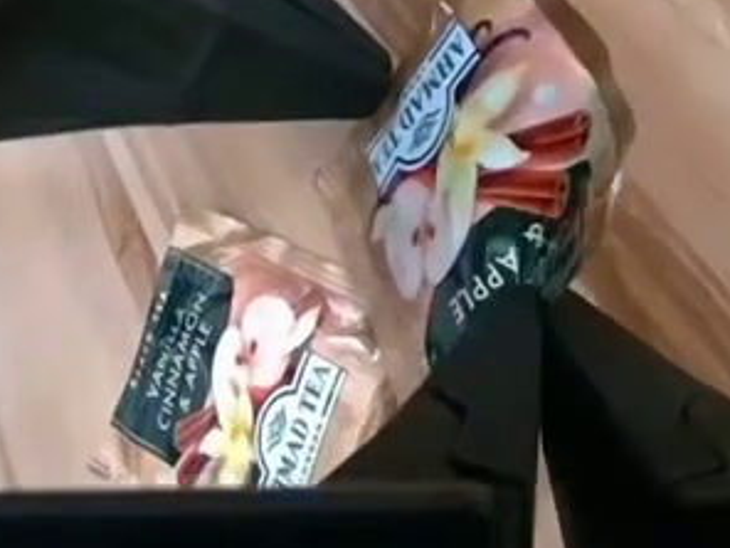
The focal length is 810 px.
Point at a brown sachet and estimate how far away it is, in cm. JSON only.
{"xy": [469, 186], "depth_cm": 13.1}
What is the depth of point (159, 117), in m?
0.14
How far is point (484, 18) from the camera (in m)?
0.14
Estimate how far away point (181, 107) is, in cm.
14.1
